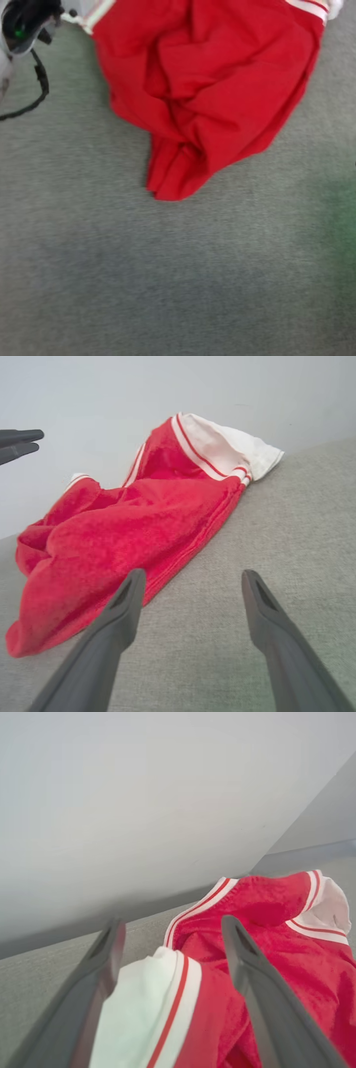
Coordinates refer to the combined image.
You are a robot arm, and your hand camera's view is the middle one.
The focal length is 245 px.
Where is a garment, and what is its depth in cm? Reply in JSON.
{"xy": [130, 524], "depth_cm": 21.2}
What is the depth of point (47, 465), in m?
0.572
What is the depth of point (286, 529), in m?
0.210
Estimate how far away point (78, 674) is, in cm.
6.2
